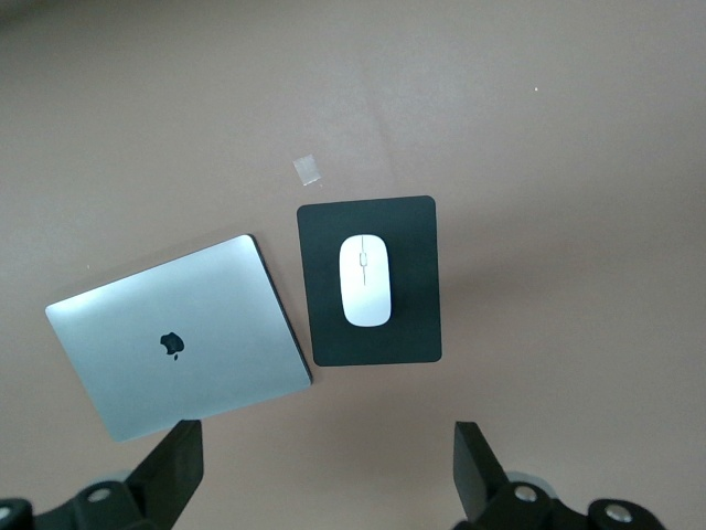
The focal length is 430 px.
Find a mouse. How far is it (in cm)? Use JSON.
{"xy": [366, 298], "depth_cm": 51.1}
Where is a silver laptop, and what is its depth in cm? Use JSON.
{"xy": [184, 339], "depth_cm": 54.6}
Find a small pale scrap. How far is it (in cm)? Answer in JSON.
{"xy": [305, 166], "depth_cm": 49.3}
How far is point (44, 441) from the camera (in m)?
0.61
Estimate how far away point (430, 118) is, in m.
0.47
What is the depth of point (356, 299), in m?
0.51
